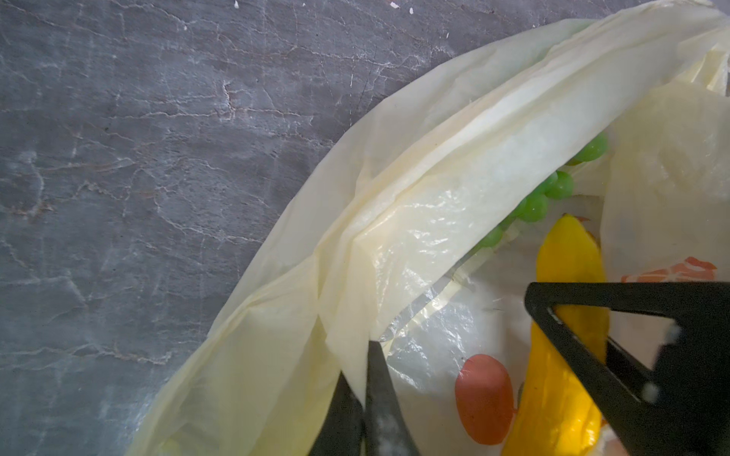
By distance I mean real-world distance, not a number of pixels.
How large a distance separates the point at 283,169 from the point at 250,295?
66 millimetres

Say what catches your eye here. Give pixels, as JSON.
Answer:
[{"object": "plastic bag", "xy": [434, 178]}]

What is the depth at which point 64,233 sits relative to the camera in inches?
4.41

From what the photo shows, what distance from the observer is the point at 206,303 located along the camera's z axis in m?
0.124

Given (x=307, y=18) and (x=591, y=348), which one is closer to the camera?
(x=591, y=348)

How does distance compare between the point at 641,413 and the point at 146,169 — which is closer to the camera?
the point at 641,413

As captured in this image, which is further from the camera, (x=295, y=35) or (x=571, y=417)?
(x=295, y=35)

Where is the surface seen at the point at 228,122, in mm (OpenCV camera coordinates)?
(-75, -49, 141)

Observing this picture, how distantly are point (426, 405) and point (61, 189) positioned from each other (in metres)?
0.207

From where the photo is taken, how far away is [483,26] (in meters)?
0.219

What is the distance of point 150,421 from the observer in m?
0.111

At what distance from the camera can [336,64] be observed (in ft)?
0.550

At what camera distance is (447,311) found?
0.162 metres

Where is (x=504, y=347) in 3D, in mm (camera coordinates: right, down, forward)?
(92, 81, 169)

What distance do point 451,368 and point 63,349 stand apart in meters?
0.188

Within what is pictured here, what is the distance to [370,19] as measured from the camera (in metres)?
0.182

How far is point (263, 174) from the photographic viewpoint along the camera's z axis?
14.3cm

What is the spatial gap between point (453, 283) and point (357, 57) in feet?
0.506
